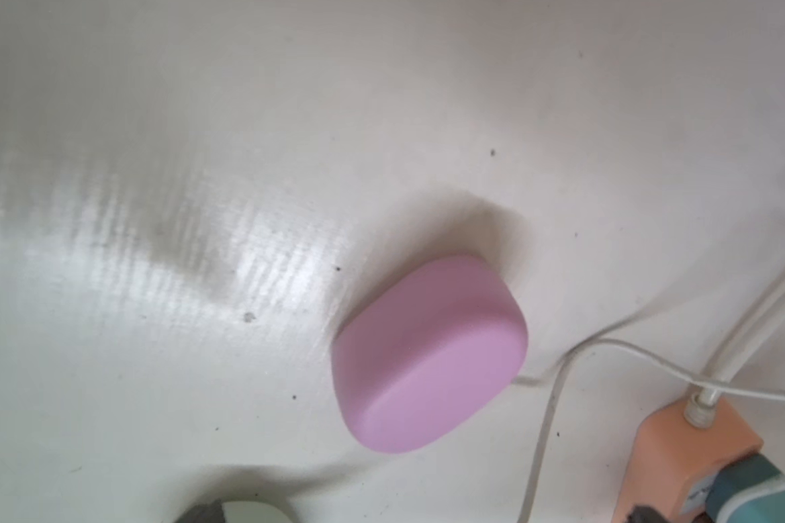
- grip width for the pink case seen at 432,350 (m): 0.055
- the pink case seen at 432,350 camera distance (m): 0.116
